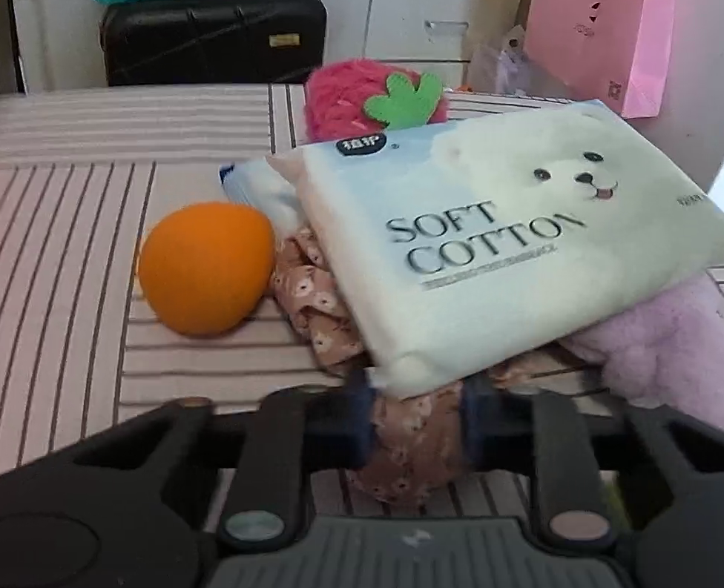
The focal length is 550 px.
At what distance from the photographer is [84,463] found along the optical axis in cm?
7.6

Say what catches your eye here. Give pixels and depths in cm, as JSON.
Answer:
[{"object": "limp brown floral-print cloth", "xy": [410, 450], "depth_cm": 12.8}, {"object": "white tissue pack", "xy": [506, 240], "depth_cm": 14.8}]

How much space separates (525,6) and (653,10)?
1.529ft

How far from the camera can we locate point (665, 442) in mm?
77

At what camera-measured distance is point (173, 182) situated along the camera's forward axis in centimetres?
22.9

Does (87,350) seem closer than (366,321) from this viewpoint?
No

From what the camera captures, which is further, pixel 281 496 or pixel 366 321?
pixel 366 321

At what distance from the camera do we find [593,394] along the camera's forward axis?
176 millimetres

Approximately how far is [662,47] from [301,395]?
79.9 cm

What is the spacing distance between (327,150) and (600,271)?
0.09 metres

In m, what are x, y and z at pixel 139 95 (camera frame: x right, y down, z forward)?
(-0.125, -0.106, 0.273)

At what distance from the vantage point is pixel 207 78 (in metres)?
0.77

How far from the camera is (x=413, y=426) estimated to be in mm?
127

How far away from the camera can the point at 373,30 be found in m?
1.02

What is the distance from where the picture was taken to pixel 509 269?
142 mm

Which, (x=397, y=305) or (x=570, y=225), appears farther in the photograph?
(x=570, y=225)

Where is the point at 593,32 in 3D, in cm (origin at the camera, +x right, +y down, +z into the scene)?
(35.7, -40.2, 73.6)

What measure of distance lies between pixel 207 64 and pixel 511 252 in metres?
0.74
